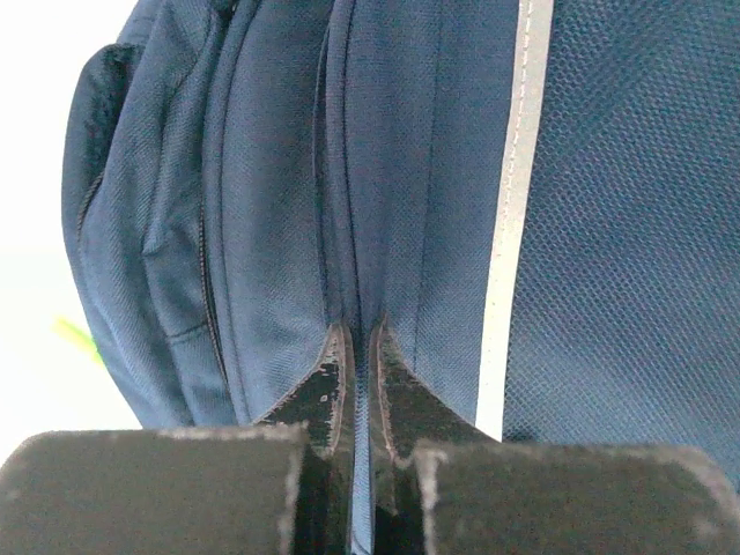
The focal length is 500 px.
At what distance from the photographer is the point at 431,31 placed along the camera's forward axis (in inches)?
5.19

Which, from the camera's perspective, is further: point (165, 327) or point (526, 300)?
point (165, 327)

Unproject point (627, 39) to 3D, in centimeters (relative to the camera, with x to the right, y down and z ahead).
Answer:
(6.4, -5.9, 12.3)

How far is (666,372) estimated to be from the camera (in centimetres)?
15.0

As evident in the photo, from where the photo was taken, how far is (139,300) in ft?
0.533

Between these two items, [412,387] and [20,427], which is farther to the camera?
[20,427]

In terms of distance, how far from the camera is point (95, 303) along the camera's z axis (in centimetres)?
17.1

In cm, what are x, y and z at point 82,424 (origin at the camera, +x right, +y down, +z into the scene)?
(-15.0, 7.7, 25.7)

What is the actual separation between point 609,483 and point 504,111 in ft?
0.374

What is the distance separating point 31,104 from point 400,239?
0.179m

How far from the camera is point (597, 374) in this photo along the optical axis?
0.149 m

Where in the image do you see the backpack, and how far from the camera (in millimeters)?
(627, 208), 136 millimeters

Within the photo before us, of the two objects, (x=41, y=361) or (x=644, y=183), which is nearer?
(x=644, y=183)

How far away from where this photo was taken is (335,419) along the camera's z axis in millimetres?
82

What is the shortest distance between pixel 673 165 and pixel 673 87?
2.0cm

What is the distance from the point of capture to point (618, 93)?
0.127 meters

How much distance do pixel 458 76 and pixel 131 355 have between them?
0.135m

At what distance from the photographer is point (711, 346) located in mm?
149
